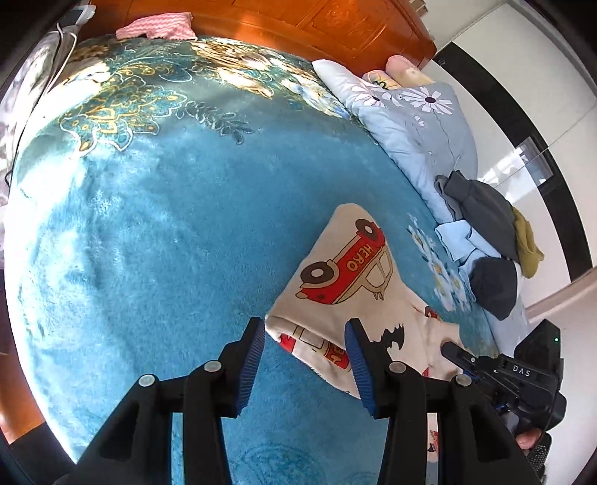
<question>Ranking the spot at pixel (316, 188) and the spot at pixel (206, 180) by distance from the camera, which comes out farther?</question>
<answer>spot at pixel (316, 188)</answer>
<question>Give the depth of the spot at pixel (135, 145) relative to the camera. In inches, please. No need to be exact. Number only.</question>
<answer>6</answer>
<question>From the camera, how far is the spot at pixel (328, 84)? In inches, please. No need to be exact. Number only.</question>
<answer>20</answer>
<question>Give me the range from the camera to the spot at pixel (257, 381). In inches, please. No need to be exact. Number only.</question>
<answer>5</answer>
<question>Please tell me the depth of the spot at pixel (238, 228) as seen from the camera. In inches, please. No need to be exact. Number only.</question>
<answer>7</answer>
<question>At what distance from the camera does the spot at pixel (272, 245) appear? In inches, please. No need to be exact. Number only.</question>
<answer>7</answer>
